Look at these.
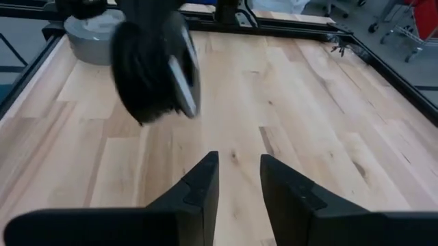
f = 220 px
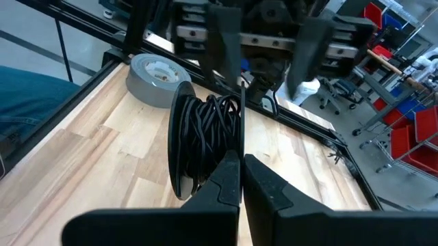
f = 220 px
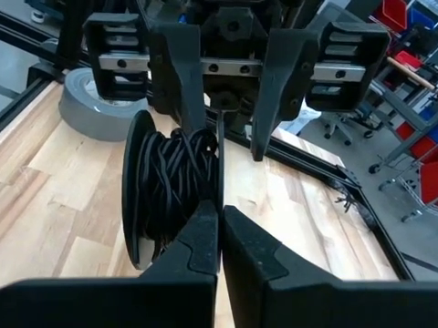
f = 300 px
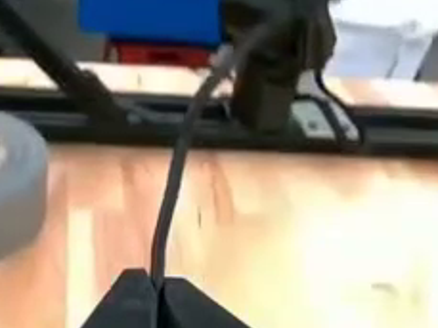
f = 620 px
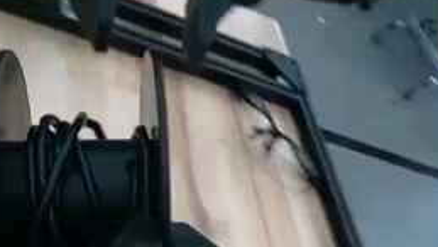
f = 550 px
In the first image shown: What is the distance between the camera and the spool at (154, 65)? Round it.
14 centimeters.

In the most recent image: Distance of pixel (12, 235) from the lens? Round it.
Around 11 centimeters.

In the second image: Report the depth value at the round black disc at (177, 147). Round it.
It's 13 centimeters away.

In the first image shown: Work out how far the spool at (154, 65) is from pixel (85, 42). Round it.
They're about 32 centimeters apart.

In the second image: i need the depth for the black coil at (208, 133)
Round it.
It's 12 centimeters away.

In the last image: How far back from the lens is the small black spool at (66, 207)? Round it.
I'd say 11 centimeters.

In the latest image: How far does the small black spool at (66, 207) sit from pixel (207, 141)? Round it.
It comes to 47 centimeters.

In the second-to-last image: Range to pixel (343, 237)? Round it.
The depth is 48 centimeters.

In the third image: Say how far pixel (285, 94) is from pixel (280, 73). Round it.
My estimate is 3 centimeters.

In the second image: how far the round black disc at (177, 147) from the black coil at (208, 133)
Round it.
They're about 2 centimeters apart.

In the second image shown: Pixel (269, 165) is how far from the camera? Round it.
51 centimeters or so.

